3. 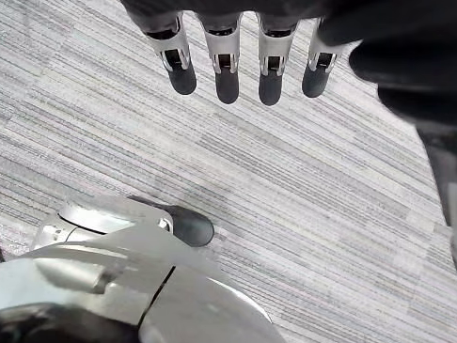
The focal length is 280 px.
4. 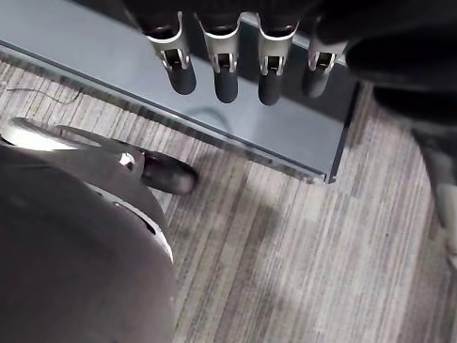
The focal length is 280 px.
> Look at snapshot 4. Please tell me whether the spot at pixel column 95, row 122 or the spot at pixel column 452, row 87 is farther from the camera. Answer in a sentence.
The spot at pixel column 95, row 122 is more distant.
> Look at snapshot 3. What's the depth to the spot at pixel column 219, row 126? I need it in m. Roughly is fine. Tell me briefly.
0.59 metres, roughly.
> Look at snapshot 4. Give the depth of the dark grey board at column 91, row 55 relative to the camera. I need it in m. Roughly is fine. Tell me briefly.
Roughly 0.43 metres from the viewpoint.
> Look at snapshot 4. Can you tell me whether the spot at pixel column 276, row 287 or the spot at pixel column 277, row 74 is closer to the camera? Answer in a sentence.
That would be the spot at pixel column 277, row 74.
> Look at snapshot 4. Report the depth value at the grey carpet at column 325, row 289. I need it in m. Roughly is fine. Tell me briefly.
Roughly 0.59 metres from the viewpoint.
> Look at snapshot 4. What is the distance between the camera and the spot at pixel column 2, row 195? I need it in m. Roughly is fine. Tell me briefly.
0.13 metres, roughly.
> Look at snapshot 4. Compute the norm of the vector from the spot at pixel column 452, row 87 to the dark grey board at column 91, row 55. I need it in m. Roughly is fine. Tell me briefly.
Best guess: 0.47 metres.
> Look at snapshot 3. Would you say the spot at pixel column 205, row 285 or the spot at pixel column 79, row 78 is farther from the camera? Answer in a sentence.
I'd go with the spot at pixel column 79, row 78.
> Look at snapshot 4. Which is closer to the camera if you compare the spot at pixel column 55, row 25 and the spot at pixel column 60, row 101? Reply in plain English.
The spot at pixel column 55, row 25, by the look of it.
